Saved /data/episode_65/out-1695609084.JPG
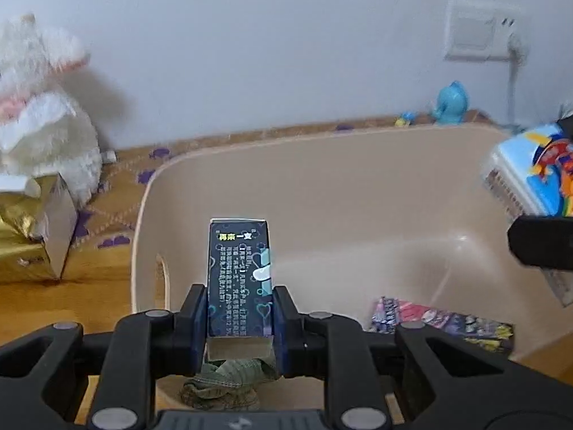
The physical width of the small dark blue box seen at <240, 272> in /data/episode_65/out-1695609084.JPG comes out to 0.9 in.
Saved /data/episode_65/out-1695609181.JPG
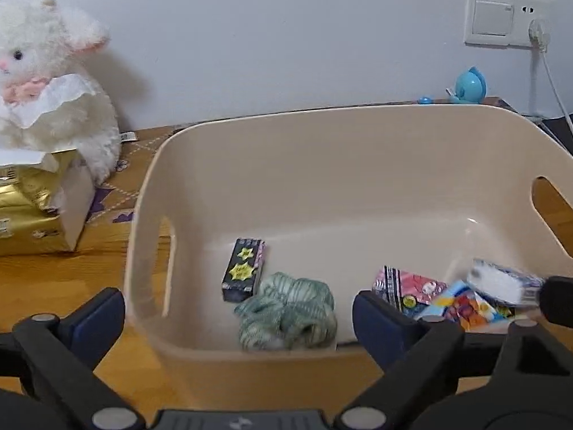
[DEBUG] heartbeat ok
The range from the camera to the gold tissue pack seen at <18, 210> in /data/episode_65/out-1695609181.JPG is 14.6 in.
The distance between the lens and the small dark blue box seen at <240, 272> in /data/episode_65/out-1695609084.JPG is 5.7 in.
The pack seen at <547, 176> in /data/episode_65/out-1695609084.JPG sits 4.9 in from the camera.
